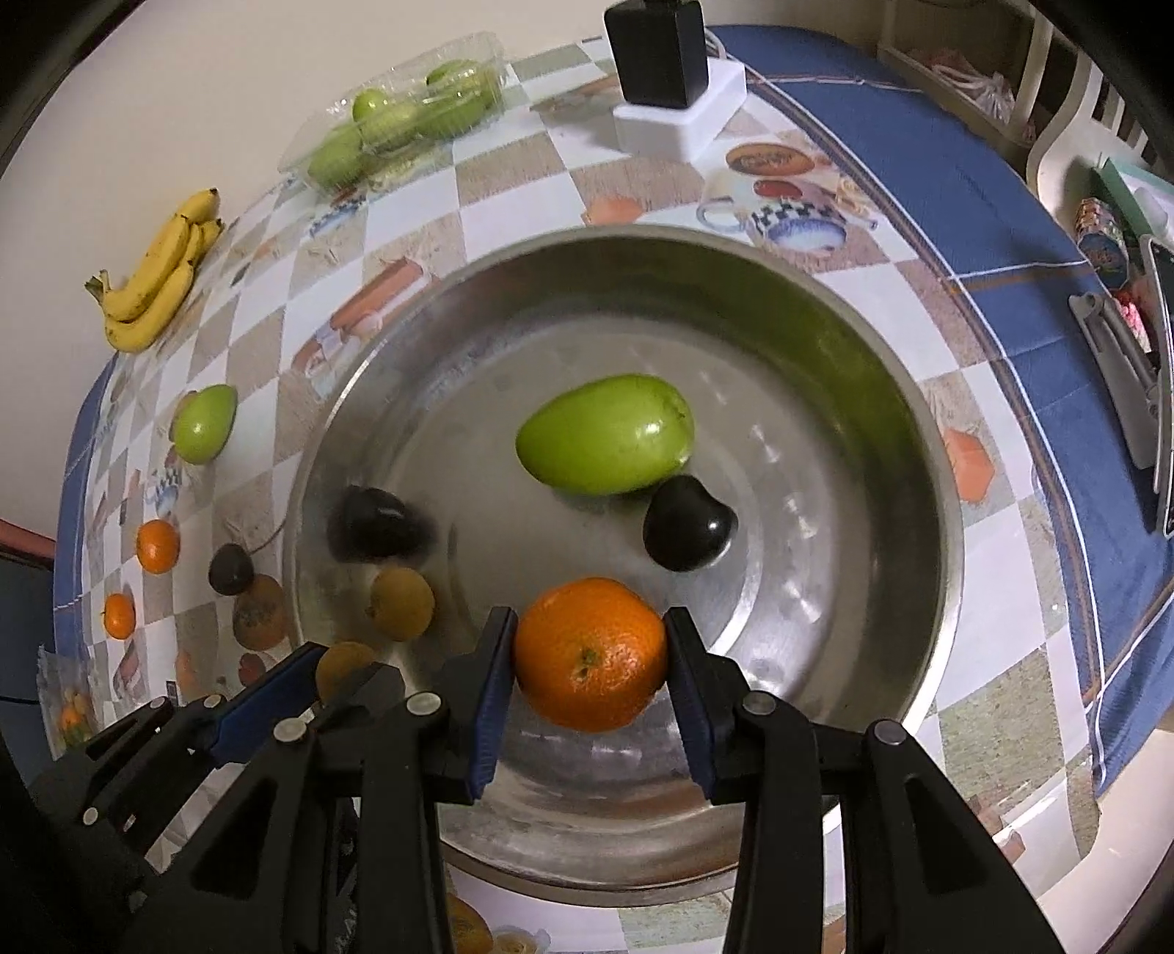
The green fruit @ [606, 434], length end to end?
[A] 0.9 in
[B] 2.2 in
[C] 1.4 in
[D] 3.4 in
B

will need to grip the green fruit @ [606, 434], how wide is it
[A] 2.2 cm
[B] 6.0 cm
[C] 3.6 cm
C

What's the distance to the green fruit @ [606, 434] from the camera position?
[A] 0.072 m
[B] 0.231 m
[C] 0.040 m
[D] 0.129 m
D

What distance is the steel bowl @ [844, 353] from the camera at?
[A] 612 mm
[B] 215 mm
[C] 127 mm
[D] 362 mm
C

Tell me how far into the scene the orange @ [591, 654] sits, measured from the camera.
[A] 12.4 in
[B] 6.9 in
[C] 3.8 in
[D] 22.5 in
C

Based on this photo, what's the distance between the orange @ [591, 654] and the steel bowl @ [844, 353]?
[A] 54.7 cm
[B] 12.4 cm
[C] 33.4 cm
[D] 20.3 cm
B

